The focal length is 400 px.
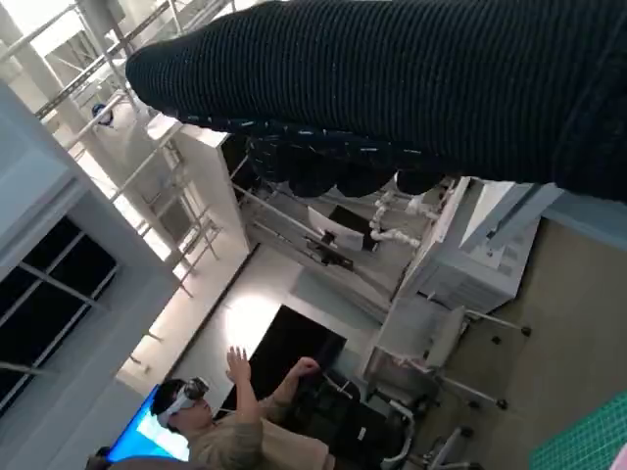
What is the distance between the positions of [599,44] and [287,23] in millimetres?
51

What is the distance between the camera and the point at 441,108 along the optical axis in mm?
67

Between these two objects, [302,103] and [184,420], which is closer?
[302,103]

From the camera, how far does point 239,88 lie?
0.260ft

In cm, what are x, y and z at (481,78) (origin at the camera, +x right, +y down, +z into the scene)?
(2.7, -2.5, 6.3)

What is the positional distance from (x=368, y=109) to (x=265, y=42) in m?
0.024

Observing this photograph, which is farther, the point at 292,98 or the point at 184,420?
the point at 184,420

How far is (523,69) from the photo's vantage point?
0.059 m

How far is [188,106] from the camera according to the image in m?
0.085

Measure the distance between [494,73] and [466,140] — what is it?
11mm

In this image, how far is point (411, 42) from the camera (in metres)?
0.066

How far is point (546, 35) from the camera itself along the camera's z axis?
0.189 feet

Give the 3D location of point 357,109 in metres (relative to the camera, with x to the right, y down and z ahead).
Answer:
(0.008, -0.023, 0.073)

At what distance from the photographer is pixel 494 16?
0.202 feet

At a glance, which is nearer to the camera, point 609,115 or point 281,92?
point 609,115

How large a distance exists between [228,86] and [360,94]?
0.090ft

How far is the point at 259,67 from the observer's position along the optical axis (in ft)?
0.251

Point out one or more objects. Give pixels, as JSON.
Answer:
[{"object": "person", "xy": [224, 422]}]
